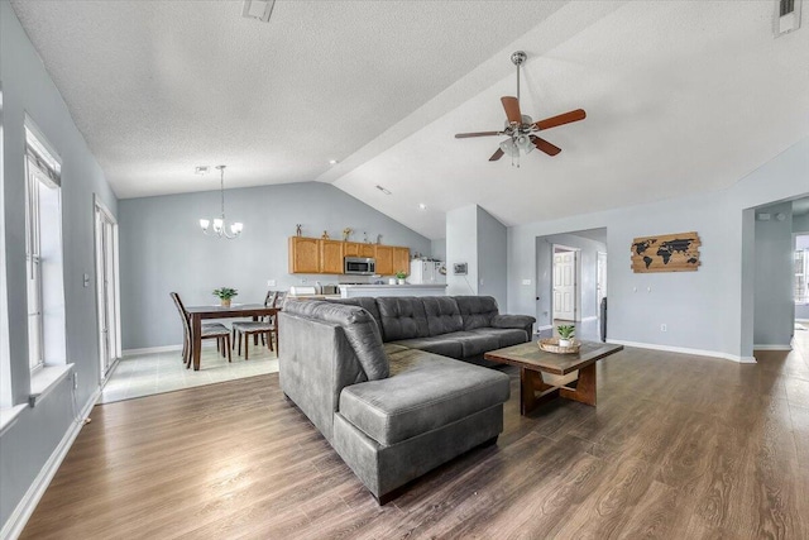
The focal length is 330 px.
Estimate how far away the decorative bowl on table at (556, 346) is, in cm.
280.1
